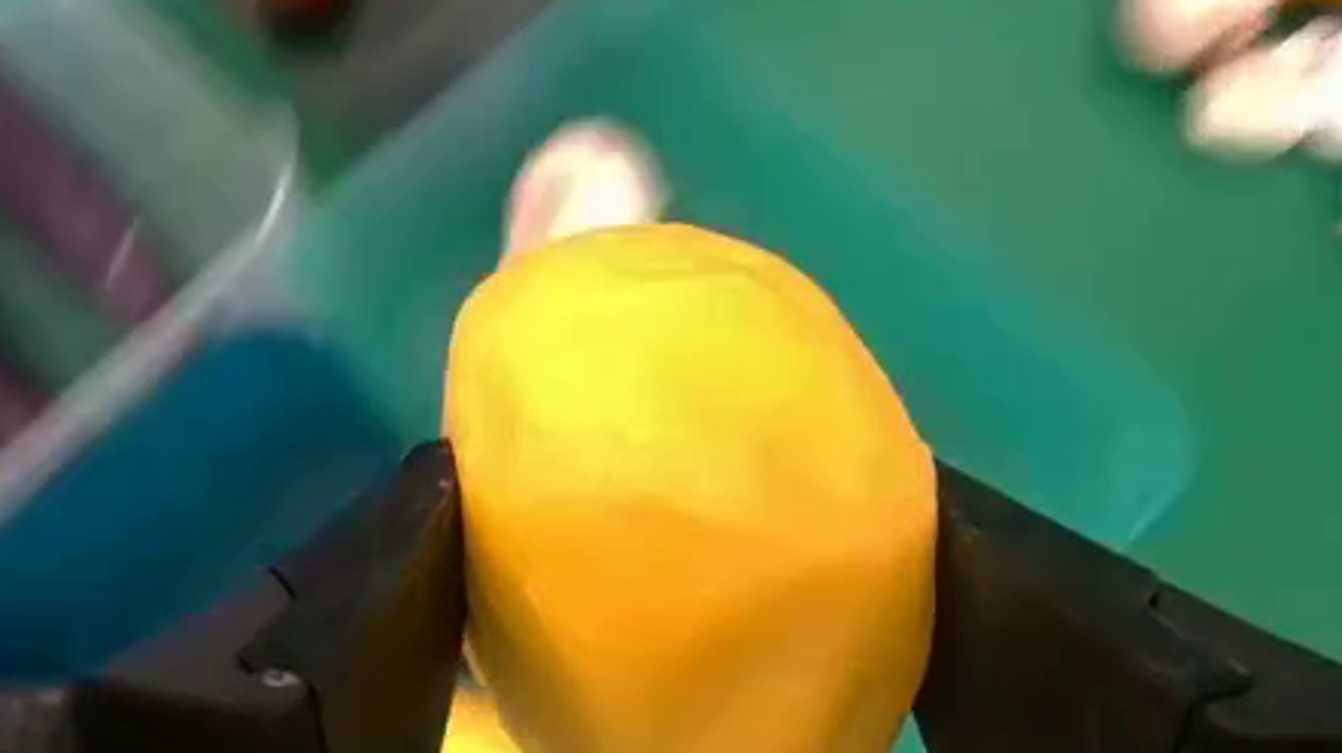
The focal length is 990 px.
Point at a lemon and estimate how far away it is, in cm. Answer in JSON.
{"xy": [687, 535], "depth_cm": 8.1}
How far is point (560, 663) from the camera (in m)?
0.09
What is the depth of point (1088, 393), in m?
0.28
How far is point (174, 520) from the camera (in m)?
0.28
